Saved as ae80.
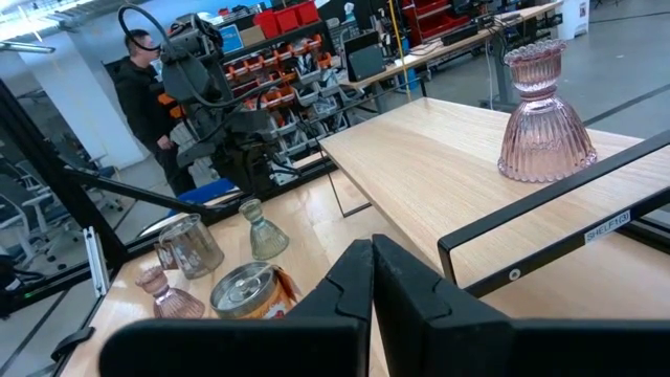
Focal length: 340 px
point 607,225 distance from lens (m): 0.20
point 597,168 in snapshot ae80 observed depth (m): 0.19
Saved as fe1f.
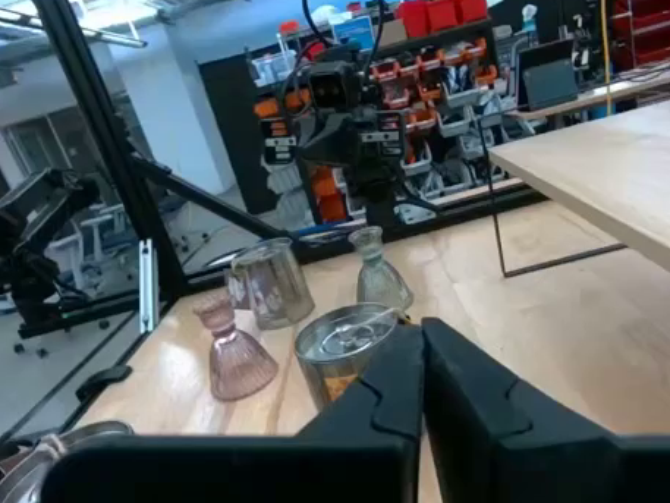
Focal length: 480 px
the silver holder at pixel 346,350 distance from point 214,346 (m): 0.20
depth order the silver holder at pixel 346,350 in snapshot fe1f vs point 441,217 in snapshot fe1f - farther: point 441,217 in snapshot fe1f
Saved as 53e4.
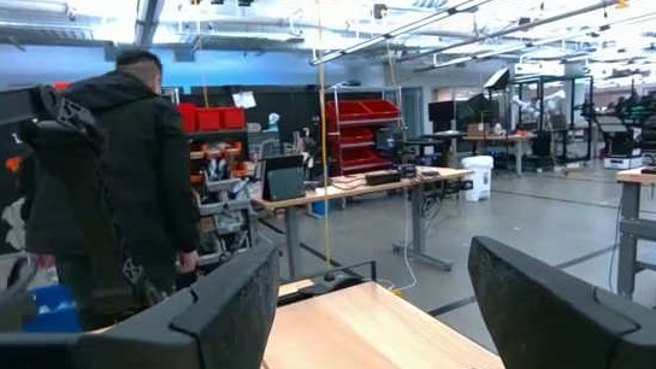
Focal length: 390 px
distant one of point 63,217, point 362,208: point 362,208
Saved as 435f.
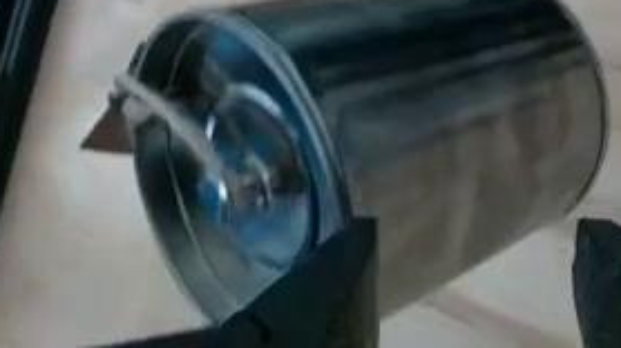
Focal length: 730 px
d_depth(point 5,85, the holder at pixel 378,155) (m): 0.44
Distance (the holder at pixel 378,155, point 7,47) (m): 0.52
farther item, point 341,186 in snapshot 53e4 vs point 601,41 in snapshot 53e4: point 601,41 in snapshot 53e4
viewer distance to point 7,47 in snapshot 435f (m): 0.58
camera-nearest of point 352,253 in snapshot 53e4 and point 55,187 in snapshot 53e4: point 55,187 in snapshot 53e4
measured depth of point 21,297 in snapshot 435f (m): 0.55
